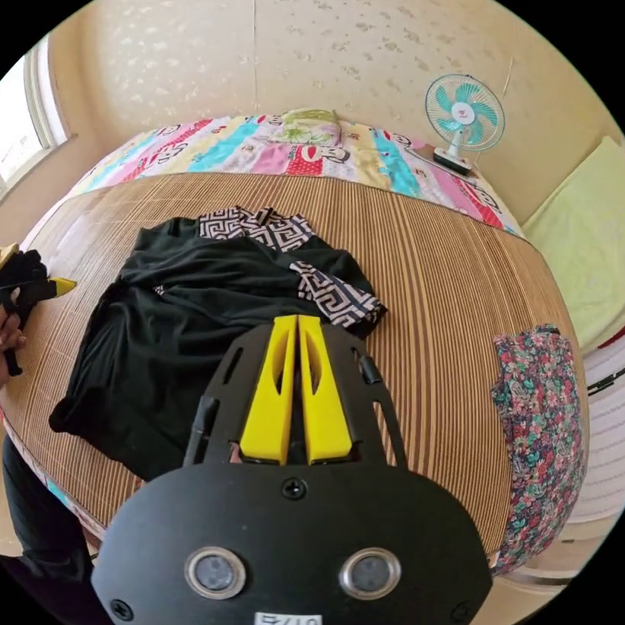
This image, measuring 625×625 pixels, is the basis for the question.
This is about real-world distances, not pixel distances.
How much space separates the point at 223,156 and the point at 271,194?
426 mm

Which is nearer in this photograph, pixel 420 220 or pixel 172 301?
pixel 172 301

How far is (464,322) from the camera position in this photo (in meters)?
0.384

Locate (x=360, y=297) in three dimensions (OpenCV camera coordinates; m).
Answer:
(0.078, -0.024, 0.337)

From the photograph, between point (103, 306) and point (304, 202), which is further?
point (304, 202)

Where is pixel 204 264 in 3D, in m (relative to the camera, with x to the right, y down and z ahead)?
(-0.194, -0.090, 0.350)

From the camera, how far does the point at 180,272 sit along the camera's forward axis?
343 mm

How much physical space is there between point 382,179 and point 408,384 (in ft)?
2.203

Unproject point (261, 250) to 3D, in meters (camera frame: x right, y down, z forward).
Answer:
(-0.096, -0.118, 0.386)

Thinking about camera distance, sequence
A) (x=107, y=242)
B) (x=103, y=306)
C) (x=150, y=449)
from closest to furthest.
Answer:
(x=150, y=449), (x=103, y=306), (x=107, y=242)

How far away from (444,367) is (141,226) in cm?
80.4

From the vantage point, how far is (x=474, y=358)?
1.130 feet

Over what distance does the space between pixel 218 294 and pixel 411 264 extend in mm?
401

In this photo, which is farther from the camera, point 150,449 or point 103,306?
point 103,306

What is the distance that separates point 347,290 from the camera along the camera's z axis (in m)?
0.343

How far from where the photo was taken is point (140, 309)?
0.314m

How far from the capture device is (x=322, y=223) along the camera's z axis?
1.583 ft

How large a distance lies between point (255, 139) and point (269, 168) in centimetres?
38.3

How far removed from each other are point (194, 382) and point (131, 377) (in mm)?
121

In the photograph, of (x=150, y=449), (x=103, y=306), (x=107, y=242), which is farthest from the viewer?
(x=107, y=242)

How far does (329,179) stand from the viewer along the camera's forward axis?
0.602 meters

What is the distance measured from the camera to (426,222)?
1.780 ft

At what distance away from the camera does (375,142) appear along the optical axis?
88.8 cm
